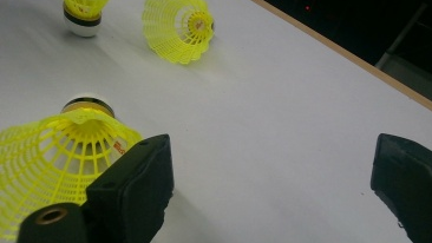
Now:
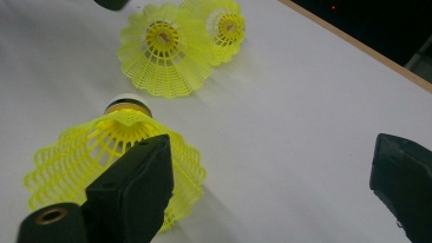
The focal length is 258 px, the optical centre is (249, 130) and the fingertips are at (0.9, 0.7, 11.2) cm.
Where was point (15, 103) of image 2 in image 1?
out of view
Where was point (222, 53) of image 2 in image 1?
[191, 51]
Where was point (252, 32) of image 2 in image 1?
[223, 31]
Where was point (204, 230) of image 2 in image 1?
[175, 231]
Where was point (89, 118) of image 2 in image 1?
[39, 117]
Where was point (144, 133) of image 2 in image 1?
[106, 134]
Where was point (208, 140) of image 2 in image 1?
[176, 140]
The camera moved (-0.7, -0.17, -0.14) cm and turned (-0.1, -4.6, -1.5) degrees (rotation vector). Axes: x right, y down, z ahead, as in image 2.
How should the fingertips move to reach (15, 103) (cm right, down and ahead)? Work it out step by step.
Same point in image 1: out of view, so can't triangulate
Estimated depth ≈ 15.7 cm
Right of the camera ≈ -14.4 cm
Down from the camera ≈ -1.7 cm
Offset = (right, down, depth) - fingertips = (-14.4, -1.7, 15.7) - (0.9, 0.7, 11.2) = (-15.3, -2.4, 4.5) cm
Between the fingers? no
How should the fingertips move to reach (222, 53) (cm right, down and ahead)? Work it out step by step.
Same point in image 1: (191, 51)
Lens distortion: small
Without the rotation = (191, 51) rotated by (0.1, 4.6, 1.5) degrees = (214, 50)
Parallax in x = 214 - 222 = -8 px, too small to triangulate
Estimated depth ≈ 24.7 cm
Right of the camera = (x - centre x) · depth / focal length = (222 - 249) · 24.7 / 258 = -2.6 cm
Down from the camera = (y - centre y) · depth / focal length = (53 - 130) · 24.7 / 258 = -7.4 cm
Offset = (right, down, depth) - fingertips = (-2.6, -7.4, 24.7) - (0.9, 0.7, 11.2) = (-3.5, -8.1, 13.5) cm
Between the fingers? no
